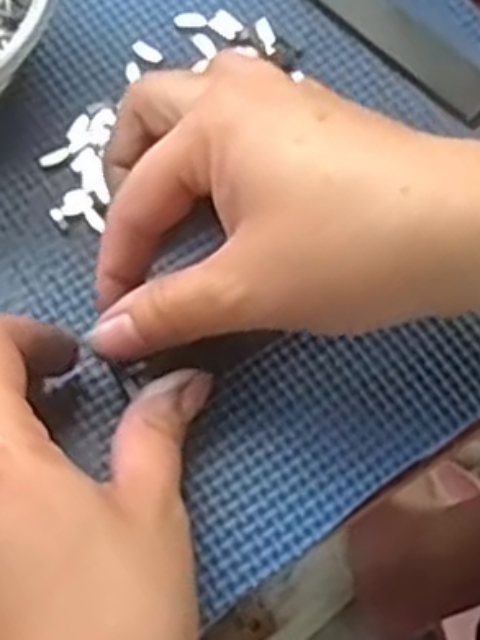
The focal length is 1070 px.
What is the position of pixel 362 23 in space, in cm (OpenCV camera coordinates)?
(4.3, -10.4, 38.5)

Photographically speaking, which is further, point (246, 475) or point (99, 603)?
point (246, 475)

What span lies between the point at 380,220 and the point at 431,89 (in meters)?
0.130

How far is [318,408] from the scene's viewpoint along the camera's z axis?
326 millimetres

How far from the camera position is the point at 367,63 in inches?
14.93

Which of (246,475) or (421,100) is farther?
(421,100)

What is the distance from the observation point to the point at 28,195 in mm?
350

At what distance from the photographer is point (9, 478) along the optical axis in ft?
0.810

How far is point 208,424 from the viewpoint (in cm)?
31.9

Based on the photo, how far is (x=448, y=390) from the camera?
33.5cm

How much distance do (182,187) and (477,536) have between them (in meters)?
0.570

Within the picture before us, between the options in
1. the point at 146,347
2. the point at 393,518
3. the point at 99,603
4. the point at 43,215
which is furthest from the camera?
the point at 393,518

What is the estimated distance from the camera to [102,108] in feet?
1.182

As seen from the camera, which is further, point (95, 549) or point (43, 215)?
point (43, 215)

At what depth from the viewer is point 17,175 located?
0.352m

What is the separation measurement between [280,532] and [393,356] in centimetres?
6.6

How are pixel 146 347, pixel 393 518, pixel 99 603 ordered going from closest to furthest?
pixel 99 603 < pixel 146 347 < pixel 393 518

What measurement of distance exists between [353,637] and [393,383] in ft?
2.586

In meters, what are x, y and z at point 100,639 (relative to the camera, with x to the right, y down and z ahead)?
(-0.032, 0.072, 0.238)

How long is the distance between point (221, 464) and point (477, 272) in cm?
9.8

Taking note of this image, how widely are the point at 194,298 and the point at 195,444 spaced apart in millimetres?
49

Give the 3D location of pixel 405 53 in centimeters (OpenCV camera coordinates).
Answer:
(5.7, -9.2, 38.0)

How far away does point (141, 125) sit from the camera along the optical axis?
329mm
